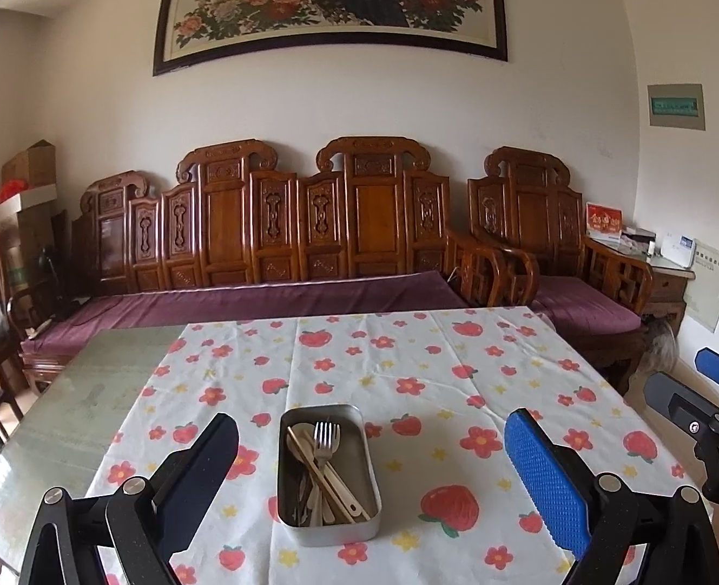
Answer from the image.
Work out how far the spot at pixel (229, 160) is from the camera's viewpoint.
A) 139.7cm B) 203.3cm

A)

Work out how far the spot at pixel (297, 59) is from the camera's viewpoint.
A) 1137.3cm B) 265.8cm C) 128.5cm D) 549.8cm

C)

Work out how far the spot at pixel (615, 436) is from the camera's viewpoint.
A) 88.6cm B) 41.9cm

B)

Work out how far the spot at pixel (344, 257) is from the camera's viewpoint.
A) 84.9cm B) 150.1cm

B)

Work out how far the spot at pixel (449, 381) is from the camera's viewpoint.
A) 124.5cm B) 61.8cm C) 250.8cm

B)

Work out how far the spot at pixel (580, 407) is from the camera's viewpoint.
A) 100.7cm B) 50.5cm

B)

